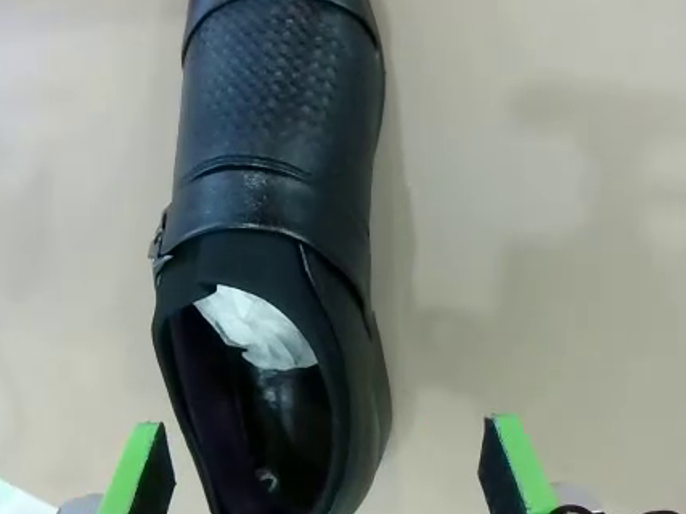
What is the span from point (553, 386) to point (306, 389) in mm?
111

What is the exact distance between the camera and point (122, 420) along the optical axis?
1.052ft

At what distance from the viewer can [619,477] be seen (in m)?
0.235

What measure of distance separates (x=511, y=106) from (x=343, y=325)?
11.5 centimetres

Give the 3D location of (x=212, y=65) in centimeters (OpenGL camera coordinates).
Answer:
(-4.8, 7.1, -20.5)

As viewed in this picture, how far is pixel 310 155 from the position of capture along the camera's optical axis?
188 mm

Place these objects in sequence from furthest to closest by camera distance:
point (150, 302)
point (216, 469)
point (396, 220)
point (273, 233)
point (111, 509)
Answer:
1. point (150, 302)
2. point (396, 220)
3. point (216, 469)
4. point (273, 233)
5. point (111, 509)

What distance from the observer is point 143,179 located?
0.938ft

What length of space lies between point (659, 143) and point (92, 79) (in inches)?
10.95

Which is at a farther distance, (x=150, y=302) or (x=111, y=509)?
(x=150, y=302)

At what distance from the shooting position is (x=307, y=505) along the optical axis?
0.197 metres

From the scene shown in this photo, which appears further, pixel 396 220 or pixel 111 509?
pixel 396 220

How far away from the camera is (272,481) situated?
0.206 metres

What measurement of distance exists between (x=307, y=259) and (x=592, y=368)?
0.138 metres

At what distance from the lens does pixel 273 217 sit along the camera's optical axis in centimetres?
17.8

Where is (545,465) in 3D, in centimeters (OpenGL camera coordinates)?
(9.4, -9.5, -24.6)

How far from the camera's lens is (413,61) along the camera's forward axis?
0.767ft

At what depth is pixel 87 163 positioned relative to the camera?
0.296 metres

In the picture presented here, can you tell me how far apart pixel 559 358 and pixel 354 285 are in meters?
0.105

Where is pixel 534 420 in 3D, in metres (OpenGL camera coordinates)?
(0.086, -0.072, -0.244)

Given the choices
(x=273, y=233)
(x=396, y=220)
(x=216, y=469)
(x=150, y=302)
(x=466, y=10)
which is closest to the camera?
(x=273, y=233)

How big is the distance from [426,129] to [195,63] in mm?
98

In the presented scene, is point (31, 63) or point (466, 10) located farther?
point (31, 63)
